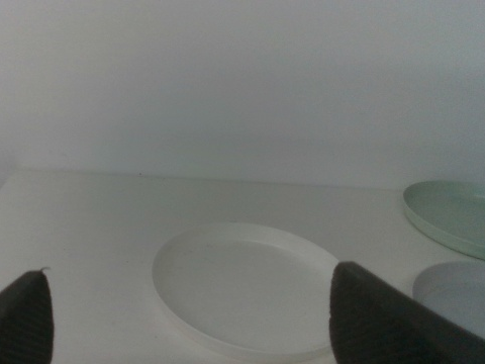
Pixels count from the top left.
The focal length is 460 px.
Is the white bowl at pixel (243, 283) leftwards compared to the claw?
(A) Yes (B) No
(B)
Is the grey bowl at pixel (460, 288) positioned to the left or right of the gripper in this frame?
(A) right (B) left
(A)
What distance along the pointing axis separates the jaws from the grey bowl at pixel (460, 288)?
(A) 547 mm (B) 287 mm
(B)
